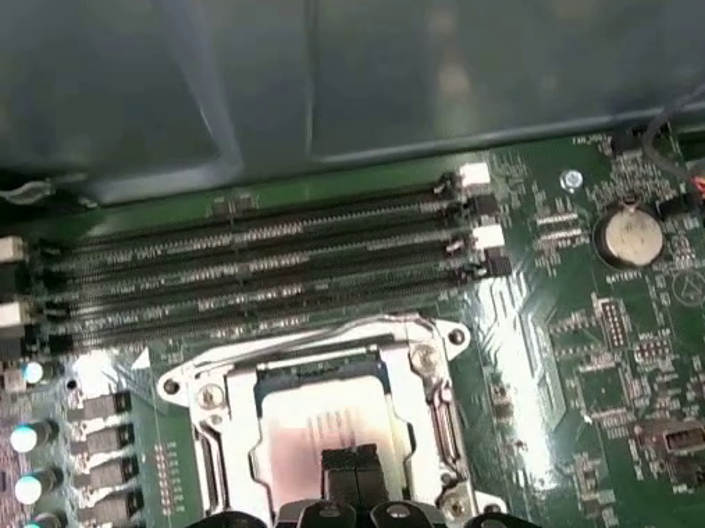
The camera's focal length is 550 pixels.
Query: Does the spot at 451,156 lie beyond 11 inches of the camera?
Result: No
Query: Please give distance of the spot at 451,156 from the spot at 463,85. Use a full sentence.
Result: The estimated distance from the spot at 463,85 to the spot at 451,156 is 1.9 inches.
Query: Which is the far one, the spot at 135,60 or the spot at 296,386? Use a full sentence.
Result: Of the two, the spot at 135,60 and the spot at 296,386, the farther is the spot at 296,386.
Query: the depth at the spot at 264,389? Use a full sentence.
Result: The spot at 264,389 lies at roughly 6.8 inches from the camera.
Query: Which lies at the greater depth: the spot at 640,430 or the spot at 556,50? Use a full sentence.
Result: Of the two, the spot at 640,430 and the spot at 556,50, the farther is the spot at 640,430.
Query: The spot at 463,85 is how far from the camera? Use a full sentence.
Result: Along the camera's viewing axis, the spot at 463,85 is 5.8 inches out.
